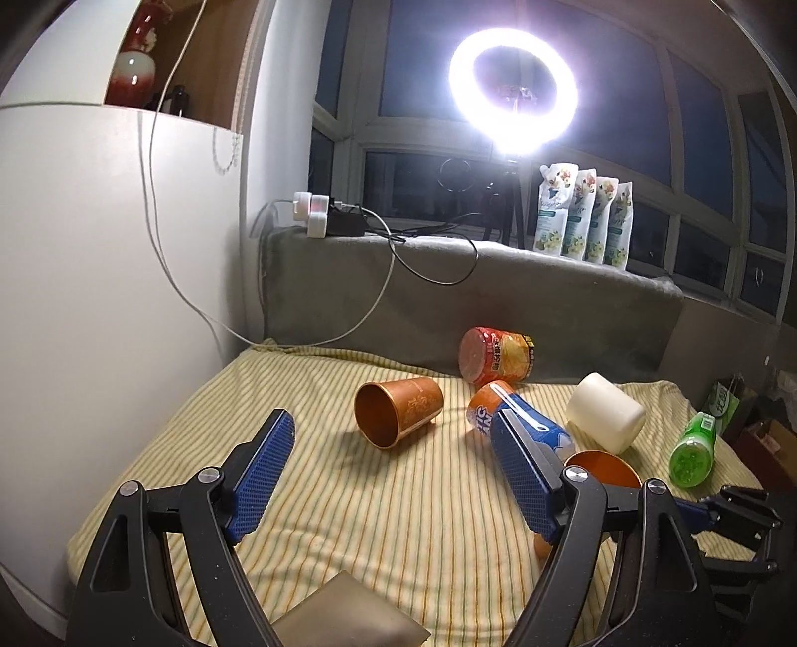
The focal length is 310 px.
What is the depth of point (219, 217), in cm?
42.7
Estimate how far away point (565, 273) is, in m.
0.45
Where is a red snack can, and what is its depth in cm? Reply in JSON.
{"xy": [491, 353], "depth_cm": 40.9}
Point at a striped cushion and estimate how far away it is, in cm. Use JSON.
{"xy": [424, 519], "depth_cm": 22.8}
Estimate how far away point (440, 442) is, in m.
0.33
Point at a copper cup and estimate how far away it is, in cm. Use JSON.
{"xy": [416, 398], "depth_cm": 31.6}
